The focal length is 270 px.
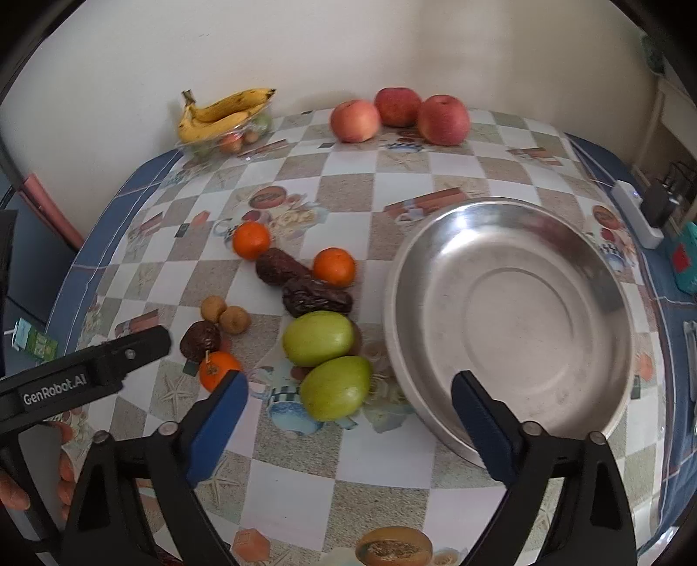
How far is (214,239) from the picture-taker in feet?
0.947

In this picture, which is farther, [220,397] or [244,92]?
[244,92]

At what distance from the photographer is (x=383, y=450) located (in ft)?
0.529

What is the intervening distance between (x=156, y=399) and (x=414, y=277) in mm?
267

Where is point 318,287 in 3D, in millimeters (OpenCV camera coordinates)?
(-21, -9, 195)

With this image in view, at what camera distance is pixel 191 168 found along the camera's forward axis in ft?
1.363

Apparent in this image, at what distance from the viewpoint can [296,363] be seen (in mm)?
179

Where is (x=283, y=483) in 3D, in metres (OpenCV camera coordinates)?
(-0.046, 0.134, 0.157)

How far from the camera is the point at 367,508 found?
14.1 centimetres

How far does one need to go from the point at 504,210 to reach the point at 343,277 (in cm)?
16.3

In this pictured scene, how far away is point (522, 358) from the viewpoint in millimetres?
173

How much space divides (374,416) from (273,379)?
0.271 ft

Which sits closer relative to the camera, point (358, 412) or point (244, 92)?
point (358, 412)

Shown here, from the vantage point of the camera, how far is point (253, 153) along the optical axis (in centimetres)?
37.7

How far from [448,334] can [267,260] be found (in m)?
0.161

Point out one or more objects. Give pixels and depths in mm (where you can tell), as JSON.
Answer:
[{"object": "steel plate", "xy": [509, 322], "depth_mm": 189}, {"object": "clear tub", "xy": [230, 139]}]

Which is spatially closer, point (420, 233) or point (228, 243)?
point (420, 233)

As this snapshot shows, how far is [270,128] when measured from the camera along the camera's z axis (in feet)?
1.364
